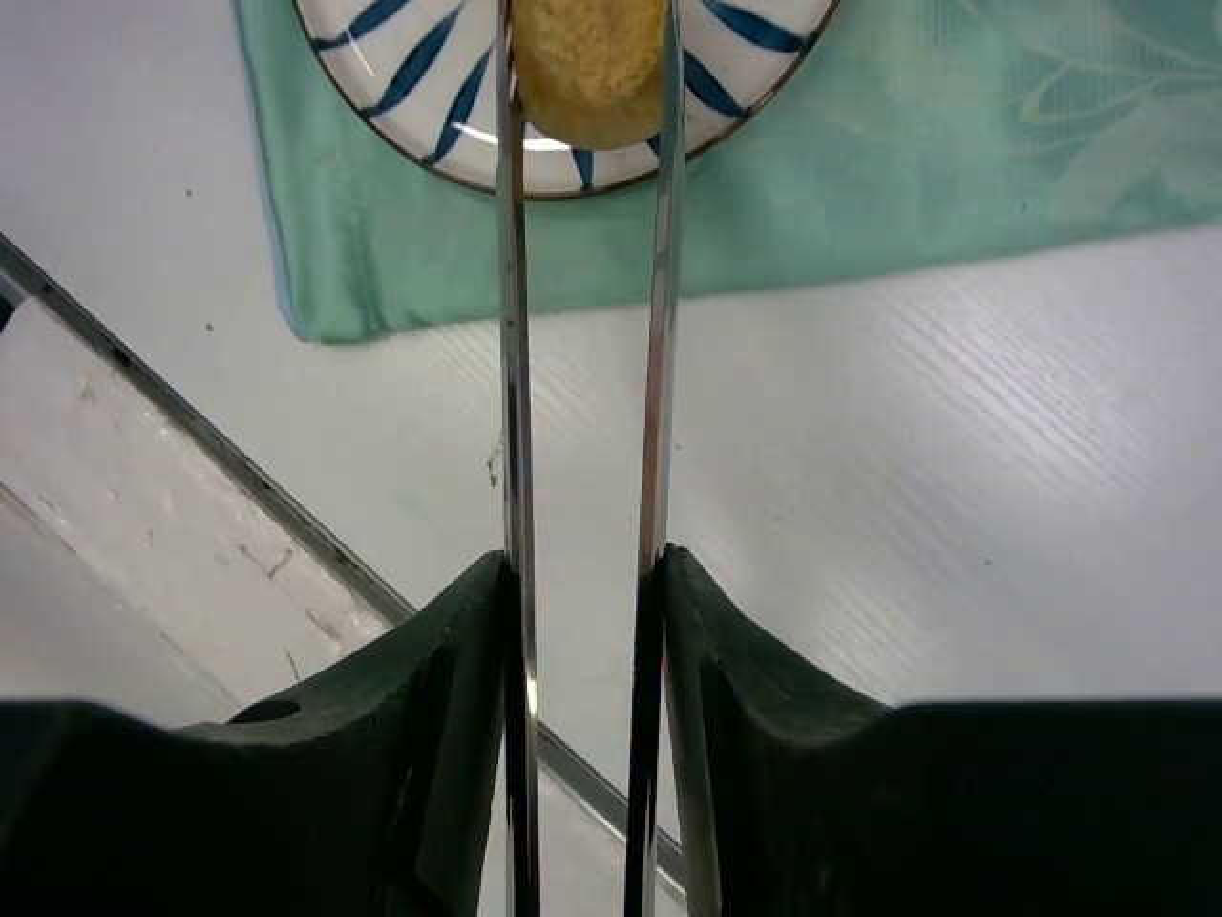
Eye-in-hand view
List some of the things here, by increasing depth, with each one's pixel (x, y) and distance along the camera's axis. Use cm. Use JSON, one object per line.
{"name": "green cloth", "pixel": [915, 132], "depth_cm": 23.7}
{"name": "blue and white plate", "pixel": [419, 73], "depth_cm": 26.4}

